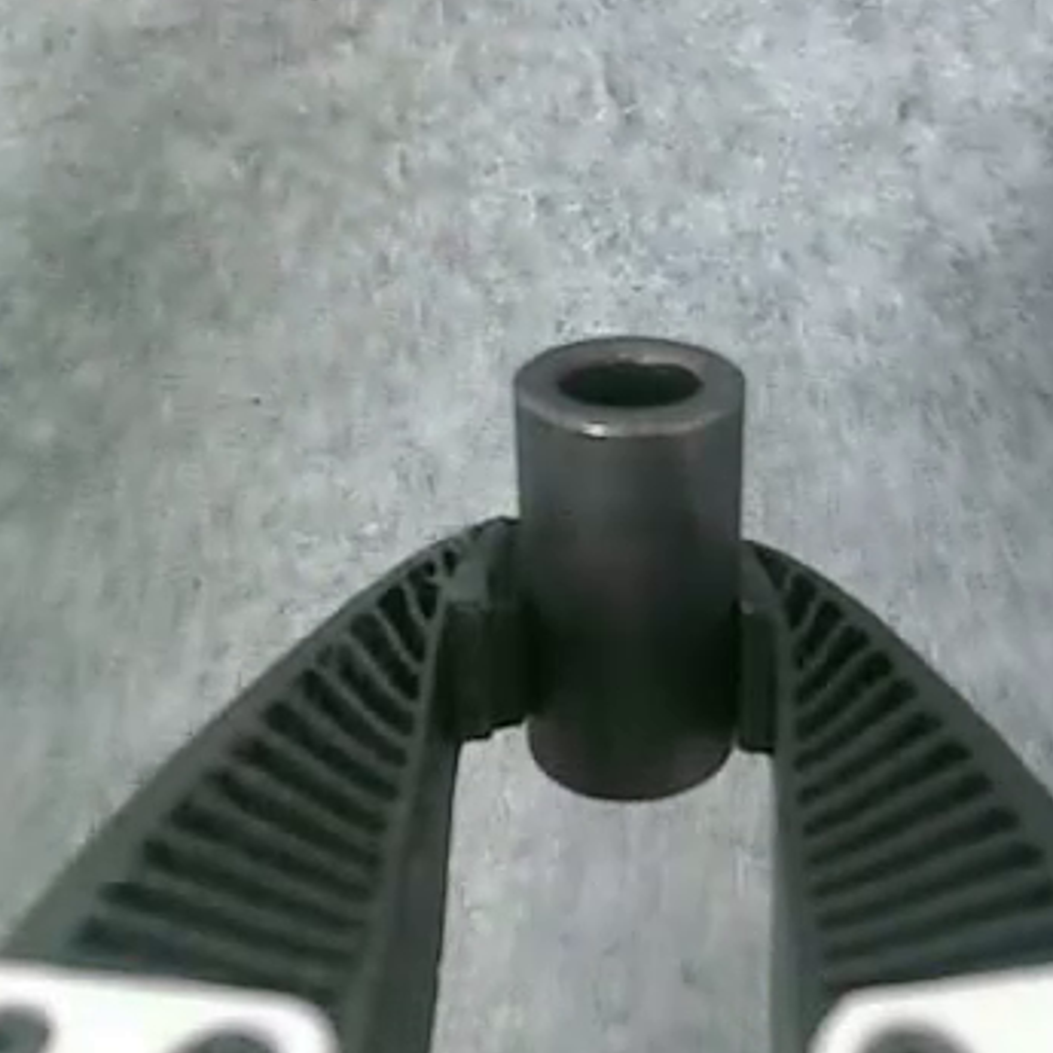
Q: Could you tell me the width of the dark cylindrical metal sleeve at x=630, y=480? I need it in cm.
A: I'd put it at 2.0 centimetres.
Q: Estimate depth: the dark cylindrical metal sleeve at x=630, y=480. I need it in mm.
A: I'd estimate 115 millimetres.
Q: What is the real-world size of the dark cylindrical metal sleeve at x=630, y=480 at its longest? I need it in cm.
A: It's about 4.3 centimetres long.
